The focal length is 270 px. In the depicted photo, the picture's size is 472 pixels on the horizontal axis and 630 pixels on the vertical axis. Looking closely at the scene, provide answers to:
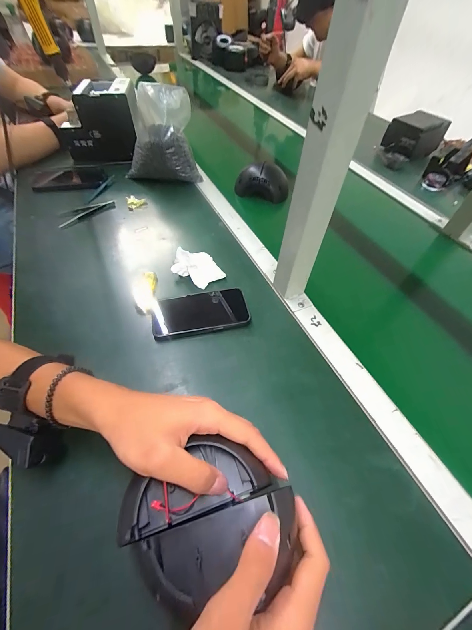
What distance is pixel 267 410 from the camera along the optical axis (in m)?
0.353

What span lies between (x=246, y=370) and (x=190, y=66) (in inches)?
73.79

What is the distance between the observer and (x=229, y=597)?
170 millimetres

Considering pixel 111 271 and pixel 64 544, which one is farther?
pixel 111 271

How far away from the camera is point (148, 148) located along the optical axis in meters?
0.612

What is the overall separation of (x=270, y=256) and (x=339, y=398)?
0.287 metres

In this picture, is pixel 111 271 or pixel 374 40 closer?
pixel 374 40

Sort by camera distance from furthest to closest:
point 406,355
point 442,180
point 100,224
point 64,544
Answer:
point 442,180 → point 100,224 → point 406,355 → point 64,544

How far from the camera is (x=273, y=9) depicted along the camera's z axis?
3.476ft

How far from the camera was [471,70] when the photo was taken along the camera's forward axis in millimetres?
1236

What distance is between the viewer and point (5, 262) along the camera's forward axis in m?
0.856

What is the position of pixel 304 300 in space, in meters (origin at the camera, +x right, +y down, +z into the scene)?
(0.114, -0.024, 0.456)

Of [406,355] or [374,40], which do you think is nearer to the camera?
[374,40]

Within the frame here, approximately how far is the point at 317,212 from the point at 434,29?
4.622 ft

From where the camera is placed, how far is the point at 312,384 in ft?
1.208

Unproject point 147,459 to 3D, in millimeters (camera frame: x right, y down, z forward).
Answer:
(-67, 109, 205)

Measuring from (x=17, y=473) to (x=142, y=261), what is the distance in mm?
352

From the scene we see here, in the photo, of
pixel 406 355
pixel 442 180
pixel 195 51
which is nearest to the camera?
pixel 406 355

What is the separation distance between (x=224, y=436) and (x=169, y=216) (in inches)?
19.86

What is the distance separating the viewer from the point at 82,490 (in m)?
0.289

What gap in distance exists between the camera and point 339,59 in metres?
0.239

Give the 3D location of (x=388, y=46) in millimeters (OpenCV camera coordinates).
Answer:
(123, -217, 220)

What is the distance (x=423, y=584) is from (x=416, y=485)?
0.082 metres
